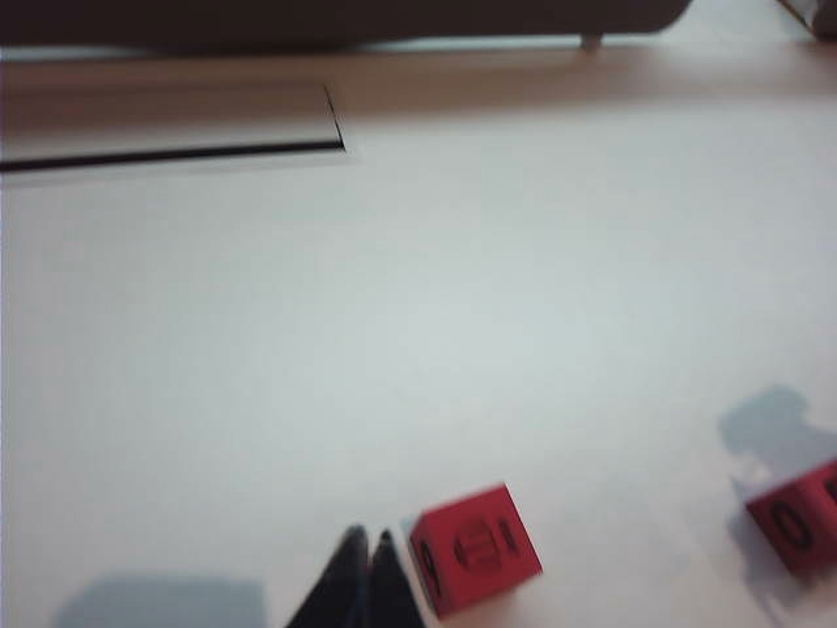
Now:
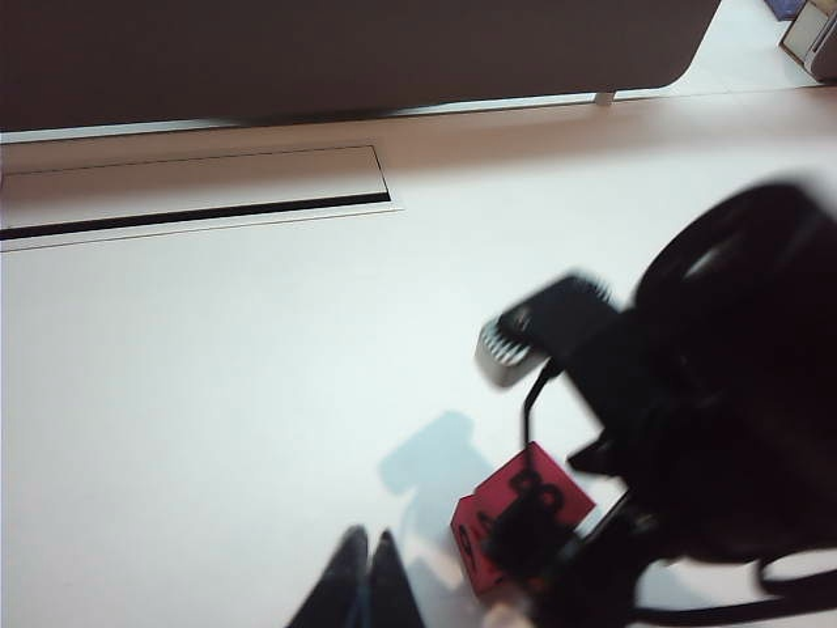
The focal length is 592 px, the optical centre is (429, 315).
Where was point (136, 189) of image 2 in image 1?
[31, 127]
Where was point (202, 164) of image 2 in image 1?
[115, 99]
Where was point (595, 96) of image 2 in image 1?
[581, 40]
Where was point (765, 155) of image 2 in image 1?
[764, 114]
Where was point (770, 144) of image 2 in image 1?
[769, 103]
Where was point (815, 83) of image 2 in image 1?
[813, 38]
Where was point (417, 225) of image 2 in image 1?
[376, 181]
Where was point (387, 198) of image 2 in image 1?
[341, 147]
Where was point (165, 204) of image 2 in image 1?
[66, 147]
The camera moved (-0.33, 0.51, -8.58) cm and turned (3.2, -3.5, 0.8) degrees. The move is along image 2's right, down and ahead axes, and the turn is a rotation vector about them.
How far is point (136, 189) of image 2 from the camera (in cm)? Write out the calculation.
In image 1: (31, 127)
Lens distortion: small
Without the rotation = (31, 127) rotated by (-3.2, 3.5, -0.8) degrees = (85, 174)
Shift in x = 85 − 136 = -51 px
Pixels from centre = 85 − 429 = -344 px
Depth = (focal length × move right − pixels from centre × move ahead) ÷ shift = (592 × (-0.33) − (-344) × (-8.58)) ÷ (-51) = (-195.36 − 2951.52) ÷ (-51) = -3146.88 ÷ (-51) = 61.7 cm
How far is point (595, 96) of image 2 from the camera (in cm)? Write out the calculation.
In image 1: (581, 40)
Lens distortion: small
Without the rotation = (581, 40) rotated by (-3.2, 3.5, -0.8) degrees = (612, 73)
Shift in y = 73 − 96 = -23 px
Pixels from centre = 73 − 315 = -242 px
Depth = (focal length × move down − pixels from centre × move ahead) ÷ shift = (592 × 0.51 − (-242) × (-8.58)) ÷ (-23) = (301.92 − 2076.36) ÷ (-23) = -1774.44 ÷ (-23) = 77.1 cm
